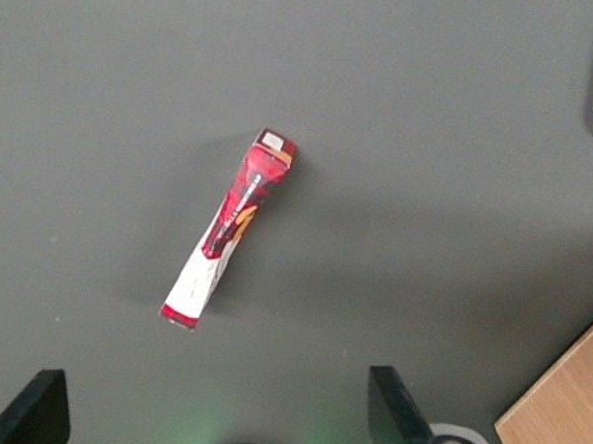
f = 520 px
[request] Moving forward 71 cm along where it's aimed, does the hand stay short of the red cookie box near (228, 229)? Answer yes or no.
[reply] no
